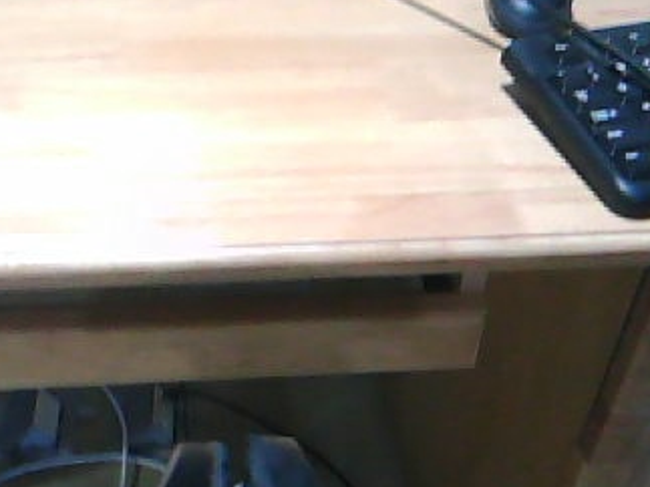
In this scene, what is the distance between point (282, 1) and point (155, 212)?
27.2 centimetres

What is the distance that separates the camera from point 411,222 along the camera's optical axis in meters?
0.569

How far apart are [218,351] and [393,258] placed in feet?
0.415

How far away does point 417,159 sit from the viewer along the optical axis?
61.5cm

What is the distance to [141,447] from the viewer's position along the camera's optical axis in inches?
54.45

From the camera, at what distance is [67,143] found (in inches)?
23.95

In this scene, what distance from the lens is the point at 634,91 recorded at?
2.052 feet

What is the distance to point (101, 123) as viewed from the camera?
0.627 metres

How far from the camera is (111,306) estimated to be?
585 mm

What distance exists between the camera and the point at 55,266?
0.528m

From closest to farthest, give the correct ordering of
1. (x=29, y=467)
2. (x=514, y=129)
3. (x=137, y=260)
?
1. (x=137, y=260)
2. (x=514, y=129)
3. (x=29, y=467)

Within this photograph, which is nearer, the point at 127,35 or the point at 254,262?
the point at 254,262

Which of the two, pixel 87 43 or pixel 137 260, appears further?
pixel 87 43

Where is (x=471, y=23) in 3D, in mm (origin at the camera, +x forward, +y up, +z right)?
(753, 162, 107)

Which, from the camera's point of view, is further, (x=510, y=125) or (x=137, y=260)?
(x=510, y=125)

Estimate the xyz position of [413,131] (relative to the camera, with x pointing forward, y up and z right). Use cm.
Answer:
(63.8, 7.0, 5.5)

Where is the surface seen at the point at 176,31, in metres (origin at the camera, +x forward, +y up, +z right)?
(0.724, 0.155, -0.108)

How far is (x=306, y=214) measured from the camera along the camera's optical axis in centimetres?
56.9

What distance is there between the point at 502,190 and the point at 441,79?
0.124m

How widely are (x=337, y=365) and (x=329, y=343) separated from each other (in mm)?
21

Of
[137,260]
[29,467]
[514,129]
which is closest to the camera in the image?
[137,260]

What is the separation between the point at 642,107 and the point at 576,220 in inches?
3.51

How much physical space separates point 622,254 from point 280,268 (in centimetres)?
19.1
